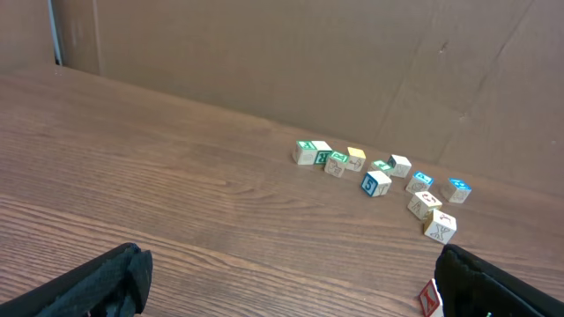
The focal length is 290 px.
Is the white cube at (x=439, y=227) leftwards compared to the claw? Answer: no
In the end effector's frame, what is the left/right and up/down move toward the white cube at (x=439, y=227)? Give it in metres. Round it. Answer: 0.21 metres to the right, 0.18 metres down
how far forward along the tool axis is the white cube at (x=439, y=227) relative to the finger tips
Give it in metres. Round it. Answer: 0.24 metres
